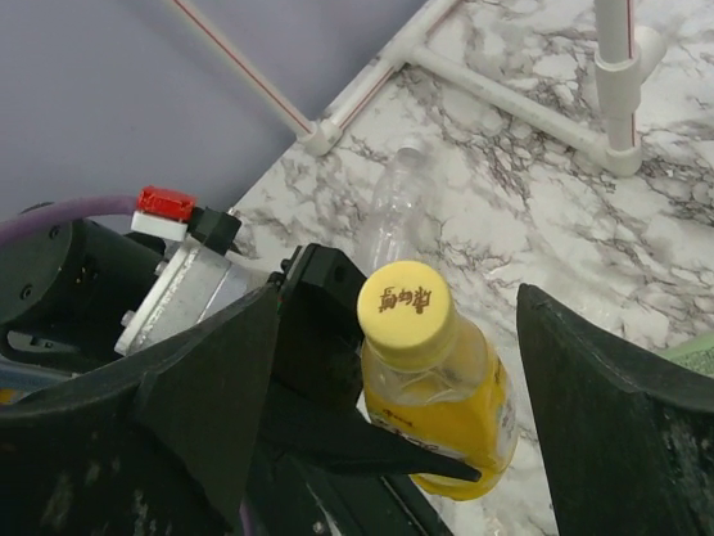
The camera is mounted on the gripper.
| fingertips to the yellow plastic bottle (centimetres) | 5 |
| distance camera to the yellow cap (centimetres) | 15 |
